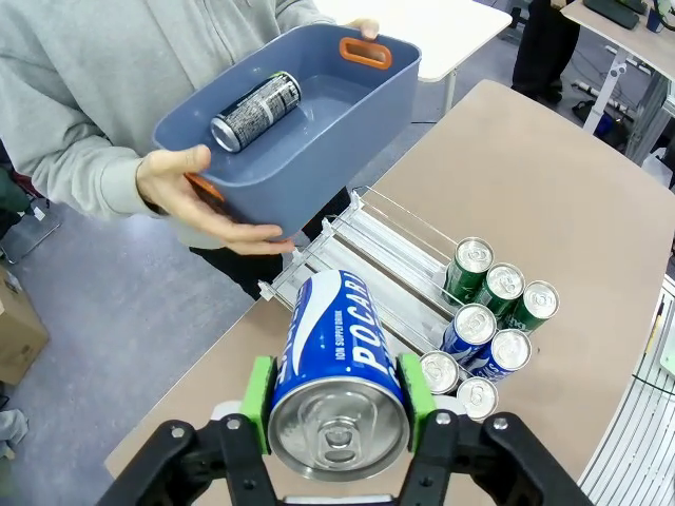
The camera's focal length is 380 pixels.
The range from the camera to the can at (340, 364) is 12cm.
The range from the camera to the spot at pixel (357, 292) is 18cm.
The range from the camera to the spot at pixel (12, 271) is 177cm.
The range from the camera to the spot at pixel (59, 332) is 154cm.
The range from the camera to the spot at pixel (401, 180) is 71cm.
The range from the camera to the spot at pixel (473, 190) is 69cm.
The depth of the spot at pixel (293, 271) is 63cm.
